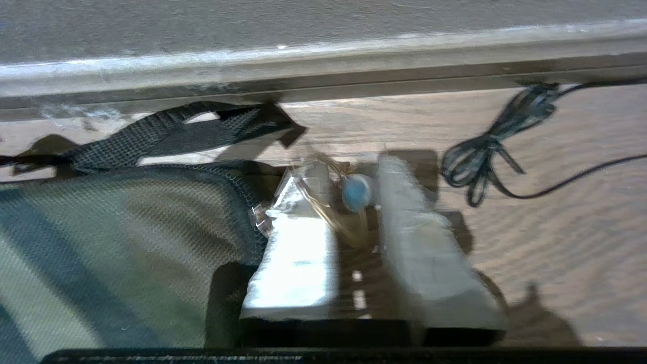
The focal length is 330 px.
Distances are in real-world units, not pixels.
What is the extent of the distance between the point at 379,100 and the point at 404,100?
21mm

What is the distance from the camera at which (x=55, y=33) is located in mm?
182

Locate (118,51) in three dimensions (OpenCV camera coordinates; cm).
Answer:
(-13.2, -8.3, 20.7)

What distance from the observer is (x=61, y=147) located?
0.973 ft

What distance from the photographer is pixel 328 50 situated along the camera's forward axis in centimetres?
21.6

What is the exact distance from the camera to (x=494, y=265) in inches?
11.10

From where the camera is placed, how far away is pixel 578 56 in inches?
9.02

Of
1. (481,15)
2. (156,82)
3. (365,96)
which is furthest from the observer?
(365,96)

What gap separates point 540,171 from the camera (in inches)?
11.00

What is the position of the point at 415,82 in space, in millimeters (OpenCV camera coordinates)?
(71, -80, 261)

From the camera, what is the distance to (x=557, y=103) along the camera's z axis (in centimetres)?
27.7

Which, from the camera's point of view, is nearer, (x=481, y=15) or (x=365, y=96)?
(x=481, y=15)

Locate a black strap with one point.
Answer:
(167,133)

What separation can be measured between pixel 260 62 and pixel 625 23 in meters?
0.231

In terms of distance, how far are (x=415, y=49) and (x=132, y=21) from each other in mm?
168

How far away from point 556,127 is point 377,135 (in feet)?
0.497

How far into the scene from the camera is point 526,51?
8.76 inches

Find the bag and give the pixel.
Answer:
[127, 242]

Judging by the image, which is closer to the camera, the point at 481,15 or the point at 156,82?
the point at 481,15
